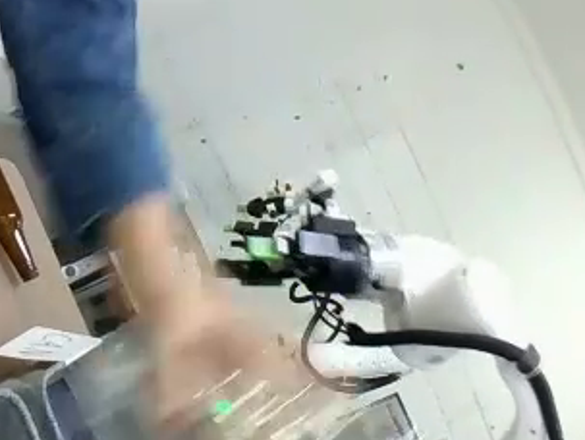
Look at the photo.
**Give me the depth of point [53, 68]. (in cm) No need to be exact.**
Maybe 53 cm.

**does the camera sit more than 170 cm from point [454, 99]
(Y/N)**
Y

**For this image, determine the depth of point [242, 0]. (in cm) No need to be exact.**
About 334 cm.

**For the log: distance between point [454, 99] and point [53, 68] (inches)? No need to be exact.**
About 116 in, straight-line.

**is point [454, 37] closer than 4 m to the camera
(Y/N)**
Y

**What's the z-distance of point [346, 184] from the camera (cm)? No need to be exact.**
About 337 cm from the camera.

